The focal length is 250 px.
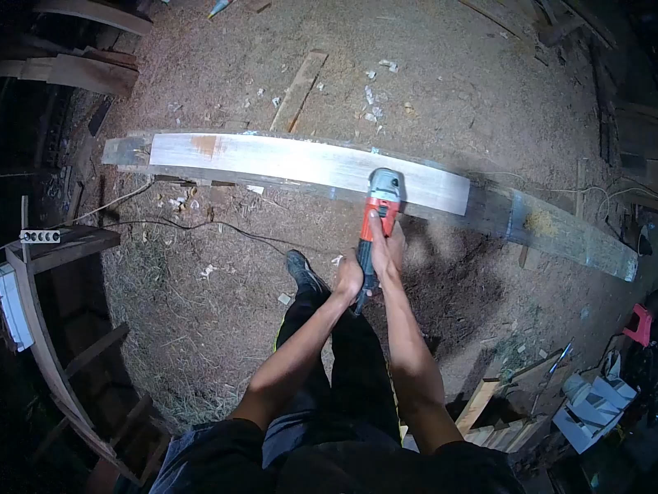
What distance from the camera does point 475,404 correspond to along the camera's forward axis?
0.842 meters

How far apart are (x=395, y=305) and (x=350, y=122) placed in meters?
0.845

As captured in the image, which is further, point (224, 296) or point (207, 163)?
point (224, 296)

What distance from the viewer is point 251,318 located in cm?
123.6

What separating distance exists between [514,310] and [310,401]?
1307 mm

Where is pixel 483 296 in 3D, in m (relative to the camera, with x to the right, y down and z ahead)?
(0.810, 0.262, 1.143)

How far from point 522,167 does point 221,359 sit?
1.932 meters

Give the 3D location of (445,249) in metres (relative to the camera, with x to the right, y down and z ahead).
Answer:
(0.553, 0.010, 1.122)

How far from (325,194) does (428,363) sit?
0.435 metres

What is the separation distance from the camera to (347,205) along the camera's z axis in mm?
1103

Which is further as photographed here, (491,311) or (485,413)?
(485,413)

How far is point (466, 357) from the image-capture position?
1.234 m

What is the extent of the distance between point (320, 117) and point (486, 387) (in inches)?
54.32

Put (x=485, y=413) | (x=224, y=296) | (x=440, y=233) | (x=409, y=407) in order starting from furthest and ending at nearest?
(x=485, y=413)
(x=224, y=296)
(x=440, y=233)
(x=409, y=407)

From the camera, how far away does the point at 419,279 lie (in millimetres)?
1148

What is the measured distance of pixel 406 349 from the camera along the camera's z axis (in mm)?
394

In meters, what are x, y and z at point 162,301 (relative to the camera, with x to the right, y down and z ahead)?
(-0.983, 0.314, 1.230)

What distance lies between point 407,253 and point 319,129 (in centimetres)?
68.8

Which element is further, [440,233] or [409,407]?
[440,233]

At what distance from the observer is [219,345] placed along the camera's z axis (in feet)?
4.184

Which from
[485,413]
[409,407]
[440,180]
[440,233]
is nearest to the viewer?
[409,407]

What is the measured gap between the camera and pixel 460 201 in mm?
539

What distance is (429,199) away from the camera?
0.547 metres
